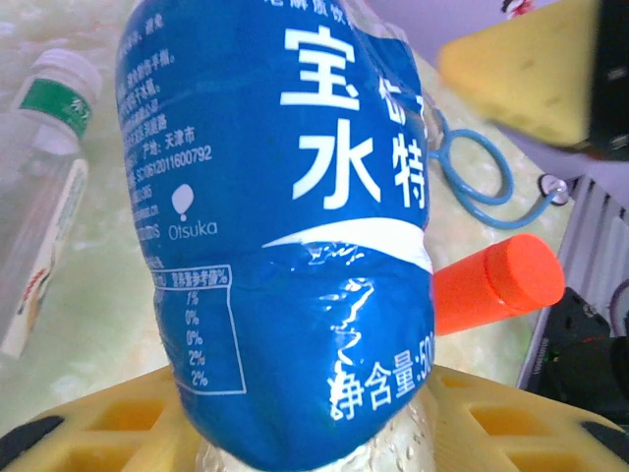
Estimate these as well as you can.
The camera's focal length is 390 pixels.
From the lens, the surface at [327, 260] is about 53 mm away.
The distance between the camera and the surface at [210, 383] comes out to 54 mm.
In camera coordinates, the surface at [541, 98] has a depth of 148 mm.
